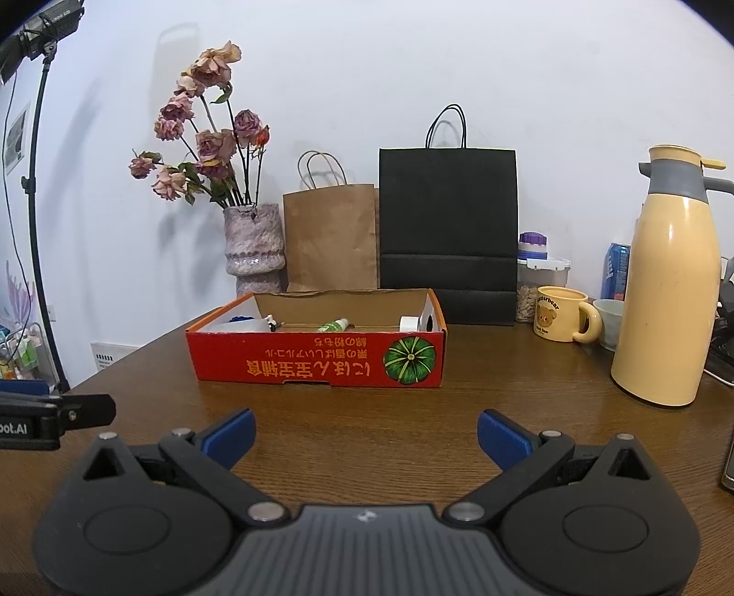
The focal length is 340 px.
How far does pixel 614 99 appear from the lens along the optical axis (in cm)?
49.3

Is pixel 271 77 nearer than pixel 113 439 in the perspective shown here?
No

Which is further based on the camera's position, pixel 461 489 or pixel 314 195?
pixel 314 195

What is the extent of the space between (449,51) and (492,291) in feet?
1.805

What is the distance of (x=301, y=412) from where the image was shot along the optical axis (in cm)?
35.6

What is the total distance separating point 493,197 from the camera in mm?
547

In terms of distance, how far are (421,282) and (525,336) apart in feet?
0.703

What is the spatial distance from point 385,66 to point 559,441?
0.801 metres

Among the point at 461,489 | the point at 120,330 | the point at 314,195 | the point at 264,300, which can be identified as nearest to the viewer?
the point at 461,489

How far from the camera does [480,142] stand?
2.015 feet

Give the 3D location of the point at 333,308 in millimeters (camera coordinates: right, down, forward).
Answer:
(-63, -40, 616)

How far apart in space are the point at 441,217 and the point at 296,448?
466 mm

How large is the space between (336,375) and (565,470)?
1.121 ft

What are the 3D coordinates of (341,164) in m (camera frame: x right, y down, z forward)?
(-0.060, -0.367, 0.688)

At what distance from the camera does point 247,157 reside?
1.884 feet

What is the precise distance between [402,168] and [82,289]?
50.00 inches

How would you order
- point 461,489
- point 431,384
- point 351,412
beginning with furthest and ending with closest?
point 431,384 > point 351,412 > point 461,489

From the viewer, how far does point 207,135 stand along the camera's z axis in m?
0.506

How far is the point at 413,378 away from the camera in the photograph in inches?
15.56

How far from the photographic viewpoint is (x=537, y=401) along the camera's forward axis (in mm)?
351

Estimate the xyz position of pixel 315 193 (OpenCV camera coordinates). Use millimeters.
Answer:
(-111, -291, 673)

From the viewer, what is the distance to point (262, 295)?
2.033ft
